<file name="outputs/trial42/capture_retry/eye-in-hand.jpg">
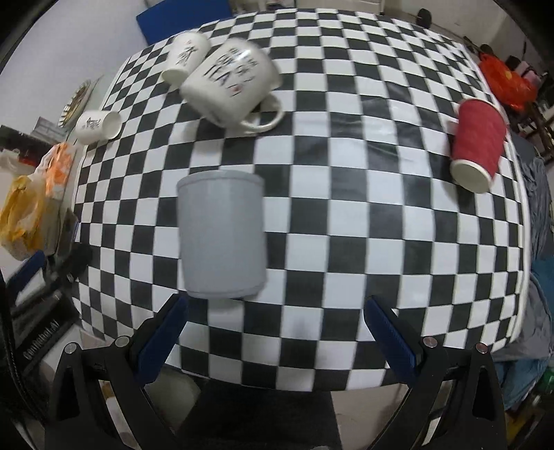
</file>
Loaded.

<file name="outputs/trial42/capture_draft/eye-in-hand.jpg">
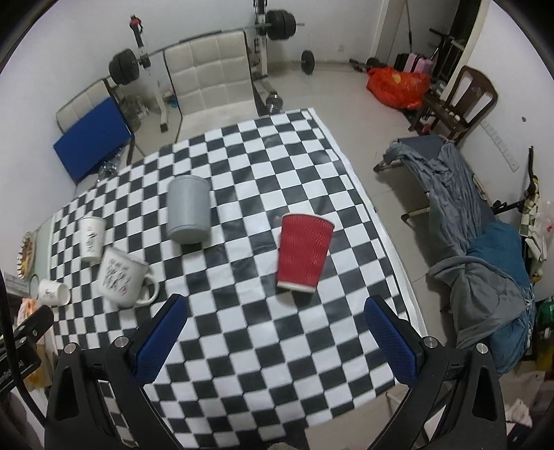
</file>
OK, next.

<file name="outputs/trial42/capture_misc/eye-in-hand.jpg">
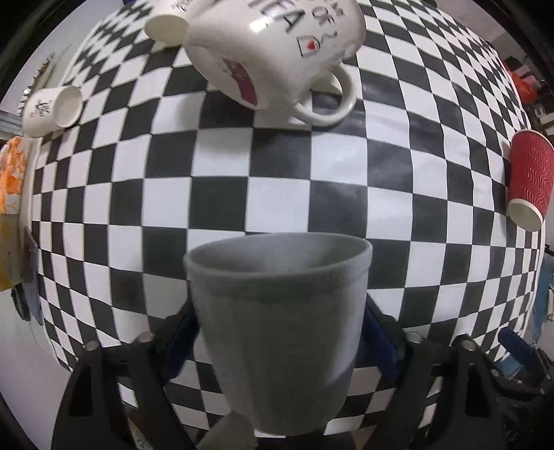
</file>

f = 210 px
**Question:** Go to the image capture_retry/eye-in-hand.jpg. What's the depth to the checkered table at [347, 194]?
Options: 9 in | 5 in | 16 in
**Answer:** 9 in

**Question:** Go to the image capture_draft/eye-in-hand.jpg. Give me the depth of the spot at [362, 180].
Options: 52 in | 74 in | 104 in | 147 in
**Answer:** 52 in

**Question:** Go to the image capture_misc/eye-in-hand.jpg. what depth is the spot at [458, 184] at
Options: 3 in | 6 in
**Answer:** 6 in

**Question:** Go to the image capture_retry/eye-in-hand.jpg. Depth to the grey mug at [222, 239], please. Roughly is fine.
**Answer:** 6 in

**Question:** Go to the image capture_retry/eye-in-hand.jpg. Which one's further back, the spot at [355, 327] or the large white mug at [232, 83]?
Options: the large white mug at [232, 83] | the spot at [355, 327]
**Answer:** the spot at [355, 327]

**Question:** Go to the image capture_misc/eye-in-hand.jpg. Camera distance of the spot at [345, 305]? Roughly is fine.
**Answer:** 3 in

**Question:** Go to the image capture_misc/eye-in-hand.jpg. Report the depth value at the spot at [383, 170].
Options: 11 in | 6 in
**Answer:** 6 in

